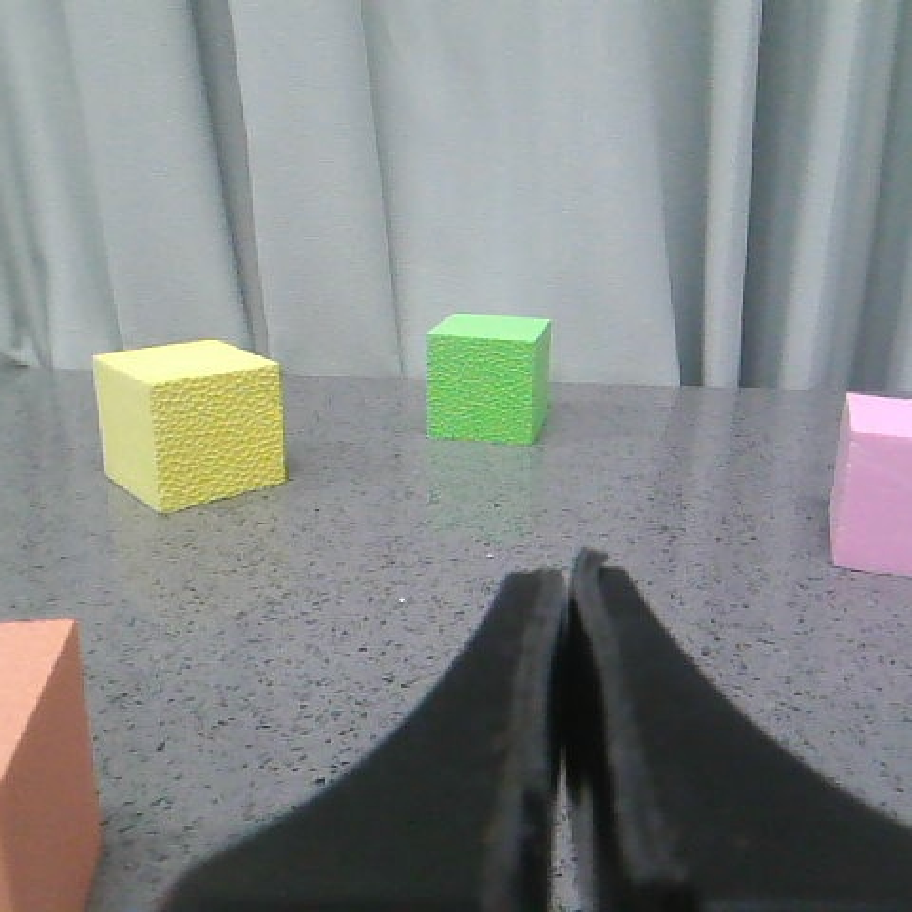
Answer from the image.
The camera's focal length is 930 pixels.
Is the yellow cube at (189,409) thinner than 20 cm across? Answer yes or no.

yes

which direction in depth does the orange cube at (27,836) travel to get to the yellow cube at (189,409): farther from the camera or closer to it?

farther

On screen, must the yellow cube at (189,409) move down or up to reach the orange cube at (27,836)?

down

